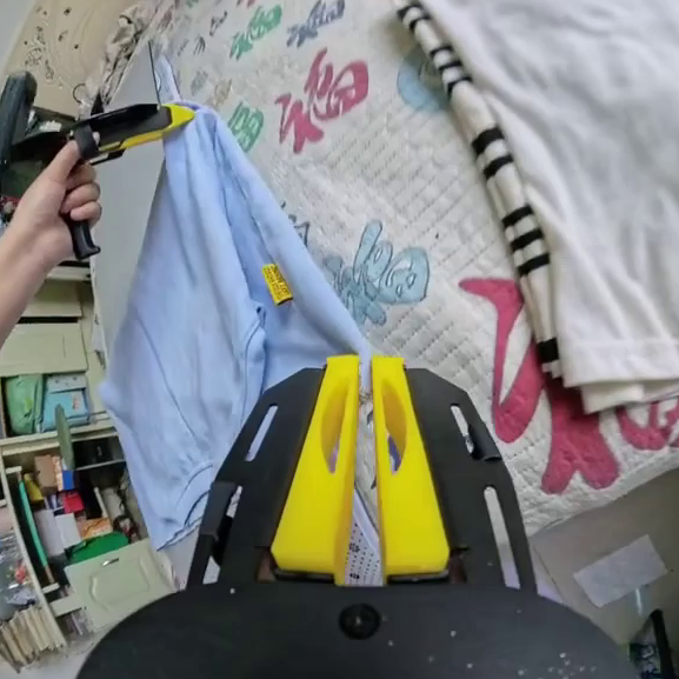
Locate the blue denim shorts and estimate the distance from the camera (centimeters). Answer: no blue denim shorts in view
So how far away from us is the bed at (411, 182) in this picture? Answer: approx. 29.3 centimetres
